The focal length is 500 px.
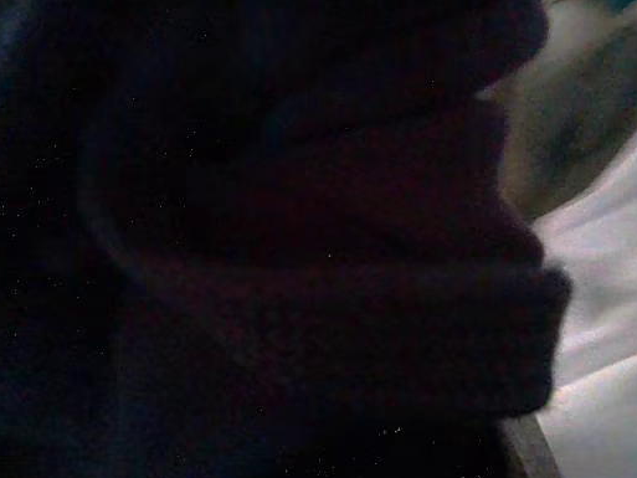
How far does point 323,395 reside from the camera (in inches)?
2.27

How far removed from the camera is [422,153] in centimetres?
5.9

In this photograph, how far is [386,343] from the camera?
0.06 m

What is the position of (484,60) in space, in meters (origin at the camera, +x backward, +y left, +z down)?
(-0.060, -0.020, -0.022)

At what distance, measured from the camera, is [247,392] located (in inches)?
2.29

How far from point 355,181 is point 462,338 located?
0.02 meters

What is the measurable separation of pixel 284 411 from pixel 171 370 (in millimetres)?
14

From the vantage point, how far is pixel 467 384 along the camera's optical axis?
0.194 feet

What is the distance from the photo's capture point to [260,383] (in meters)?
0.06

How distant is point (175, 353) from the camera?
0.06m

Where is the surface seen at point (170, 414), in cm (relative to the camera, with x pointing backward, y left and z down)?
(-6.0, 1.8, 2.1)

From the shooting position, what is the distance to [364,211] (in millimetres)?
58

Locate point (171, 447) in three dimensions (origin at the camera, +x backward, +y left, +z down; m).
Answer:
(-0.060, 0.017, 0.025)

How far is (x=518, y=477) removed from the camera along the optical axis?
0.204ft
